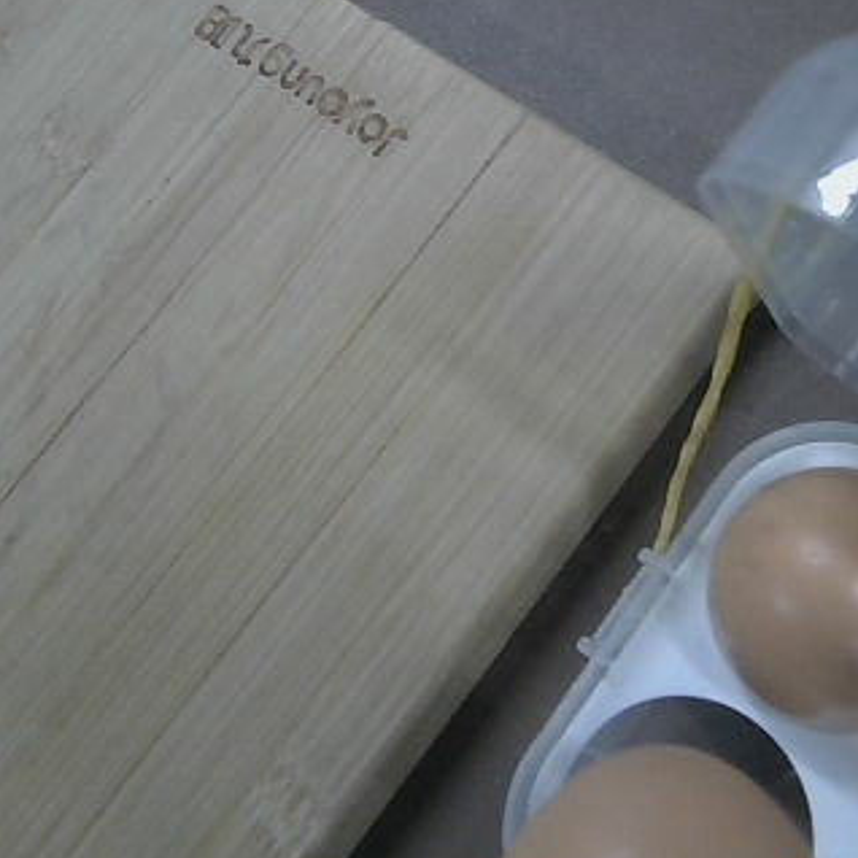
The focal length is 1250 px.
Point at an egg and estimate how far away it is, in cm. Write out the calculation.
Position in the image: (837, 570)
Opposite edges: (840, 470), (840, 729)
Span in the image = 729 - 470 = 259 px
Real span: about 4.1 cm
Distance from the camera = focal length * real span / span in the image = 1250 * 4.1 / 259 = 19.8 cm
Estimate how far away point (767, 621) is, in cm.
19.7
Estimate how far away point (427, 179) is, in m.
0.286
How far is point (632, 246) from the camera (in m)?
0.266
